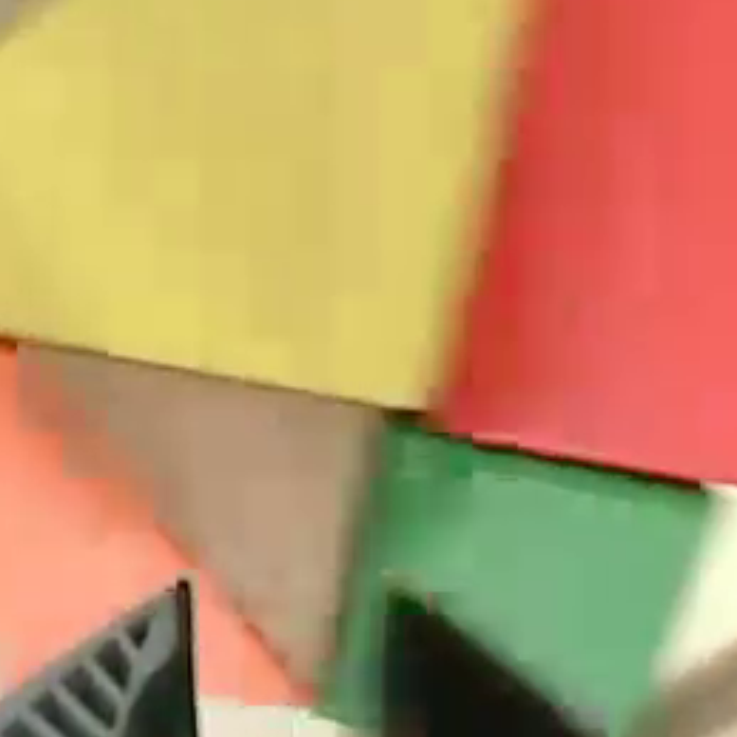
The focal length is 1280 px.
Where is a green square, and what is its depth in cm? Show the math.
Pixel: (553, 561)
Edge pixels: (353, 569), (665, 637)
Apparent size = √((665 − 353)² + (637 − 569)²) = 319 px
Real size ≈ 3.5 cm
Depth = focal length × real size ÷ apparent size = 1280 × 3.5 ÷ 319 = 14.0 cm
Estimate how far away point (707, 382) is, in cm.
12.6
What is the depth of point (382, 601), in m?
0.129
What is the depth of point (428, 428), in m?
0.129
